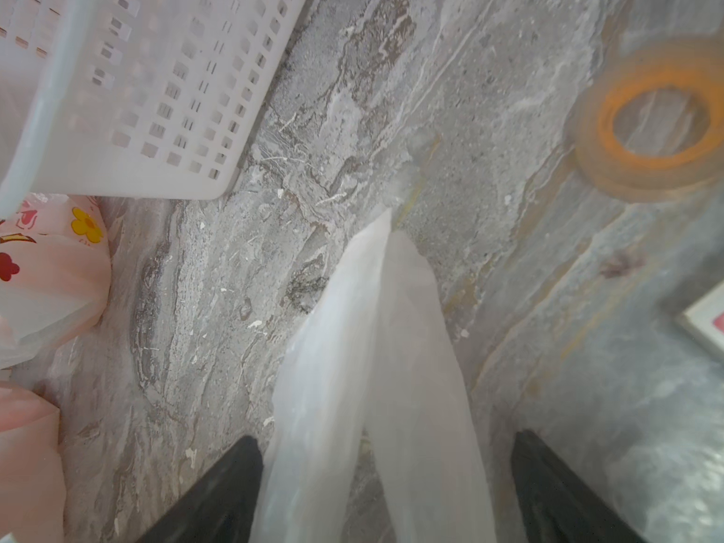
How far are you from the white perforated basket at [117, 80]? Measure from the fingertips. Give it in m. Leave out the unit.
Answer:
0.183
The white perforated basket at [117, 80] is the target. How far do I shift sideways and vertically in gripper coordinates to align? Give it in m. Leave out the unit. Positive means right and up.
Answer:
-0.121, 0.096
